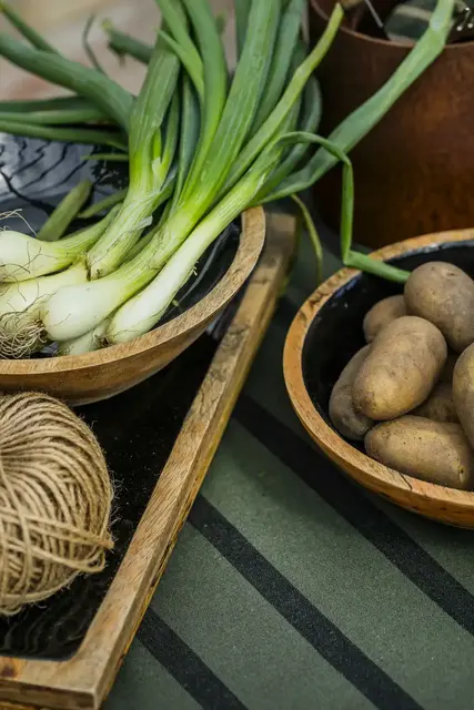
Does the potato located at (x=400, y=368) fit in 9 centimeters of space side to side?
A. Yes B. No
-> A
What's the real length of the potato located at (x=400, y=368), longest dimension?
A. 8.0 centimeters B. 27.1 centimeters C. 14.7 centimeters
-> A
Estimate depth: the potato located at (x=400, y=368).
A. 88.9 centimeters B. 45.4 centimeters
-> A
